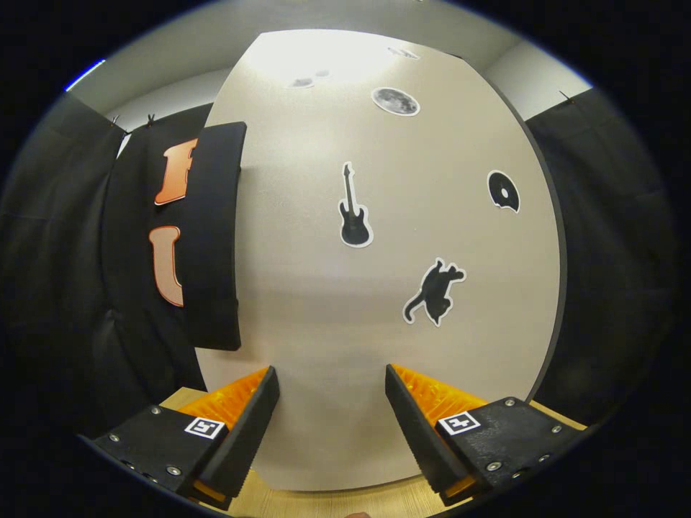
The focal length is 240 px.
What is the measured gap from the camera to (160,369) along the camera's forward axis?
658 mm

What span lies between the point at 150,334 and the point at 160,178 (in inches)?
29.46

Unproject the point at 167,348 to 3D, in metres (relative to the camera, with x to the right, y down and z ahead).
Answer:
(-0.735, 0.424, 0.679)

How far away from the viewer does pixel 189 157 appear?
0.67m

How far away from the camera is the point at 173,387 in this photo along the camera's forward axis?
26.82 inches

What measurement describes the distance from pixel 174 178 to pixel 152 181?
0.14 meters

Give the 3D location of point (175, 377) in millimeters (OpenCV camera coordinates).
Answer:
(-753, 608, 697)

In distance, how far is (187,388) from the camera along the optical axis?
578 millimetres

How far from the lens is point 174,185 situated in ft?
2.15

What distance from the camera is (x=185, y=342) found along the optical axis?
67.5 centimetres

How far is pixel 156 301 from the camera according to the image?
0.66 metres

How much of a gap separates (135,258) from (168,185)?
1.187 feet

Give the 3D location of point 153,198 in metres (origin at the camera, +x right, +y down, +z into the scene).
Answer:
(-0.746, -0.282, 0.644)

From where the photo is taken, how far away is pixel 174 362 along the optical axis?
0.68m

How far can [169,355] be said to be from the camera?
2.244 feet
